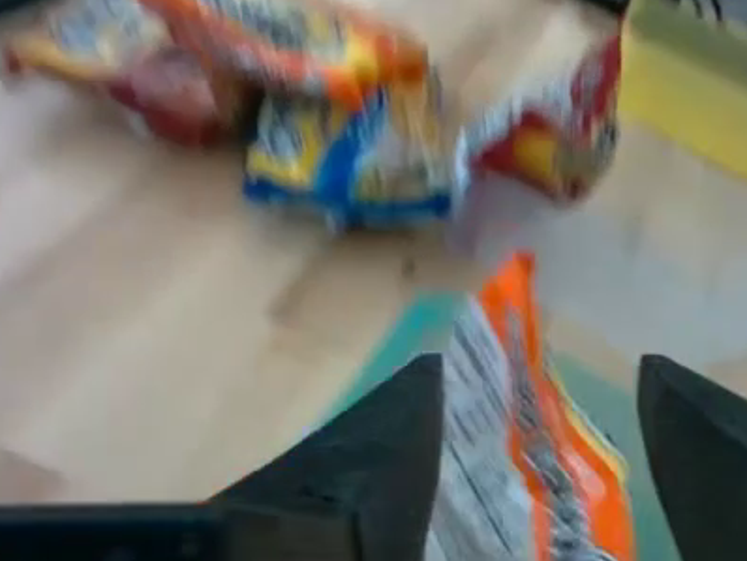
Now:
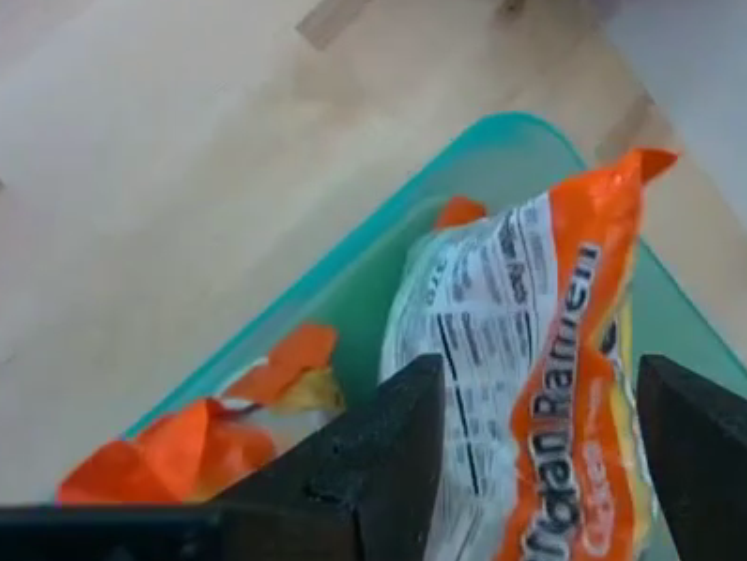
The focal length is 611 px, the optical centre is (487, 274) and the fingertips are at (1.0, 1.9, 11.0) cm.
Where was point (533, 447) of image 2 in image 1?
[532, 462]
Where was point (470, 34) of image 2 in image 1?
[385, 290]
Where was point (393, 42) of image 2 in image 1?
[334, 306]
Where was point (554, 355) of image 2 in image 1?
[519, 396]
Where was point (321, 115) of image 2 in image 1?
[295, 359]
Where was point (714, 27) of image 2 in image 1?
[547, 244]
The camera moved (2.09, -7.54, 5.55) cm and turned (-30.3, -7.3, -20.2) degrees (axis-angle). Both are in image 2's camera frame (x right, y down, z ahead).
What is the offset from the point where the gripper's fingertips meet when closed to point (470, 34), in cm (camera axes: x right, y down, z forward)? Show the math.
In image 1: (385, 290)
Lens distortion: small
With the camera's turn undone = (385, 290) rotated by (30.3, 7.3, 20.2) degrees = (519, -82)
Parallax in y = -82 - 34 = -116 px
Pixels from centre = -82 - 274 = -356 px
Depth = (focal length * move down - pixels from centre * move ahead) / parallax = (611 * (-7.54) - (-356) * 5.55) / (-116) = (-4606.94 - (-1975.8)) / (-116) = -2631.14 / (-116) = 22.7 cm
Right of the camera = (x - centre x) * depth / focal length = (470 - 487) * 22.7 / 611 = -0.6 cm
Down from the camera = (y - centre y) * depth / focal length = (34 - 274) * 22.7 / 611 = -8.9 cm
Offset = (right, down, depth) - fingertips = (-0.6, -8.9, 22.7) - (1.0, 1.9, 11.0) = (-1.6, -10.8, 11.7) cm
Would the fingertips close on that exact spot? no
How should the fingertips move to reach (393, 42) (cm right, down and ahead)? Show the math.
In image 1: (334, 306)
Lens distortion: small
With the camera's turn undone = (334, 306) rotated by (30.3, 7.3, 20.2) degrees = (459, -82)
Parallax in y = -82 - 42 = -124 px
Pixels from centre = -82 - 274 = -356 px
Depth = (focal length * move down - pixels from centre * move ahead) / parallax = (611 * (-7.54) - (-356) * 5.55) / (-124) = (-4606.94 - (-1975.8)) / (-124) = -2631.14 / (-124) = 21.2 cm
Right of the camera = (x - centre x) * depth / focal length = (393 - 487) * 21.2 / 611 = -3.3 cm
Down from the camera = (y - centre y) * depth / focal length = (42 - 274) * 21.2 / 611 = -8.0 cm
Offset = (right, down, depth) - fingertips = (-3.3, -8.0, 21.2) - (1.0, 1.9, 11.0) = (-4.3, -9.9, 10.2) cm
Would the fingertips close on that exact spot? no
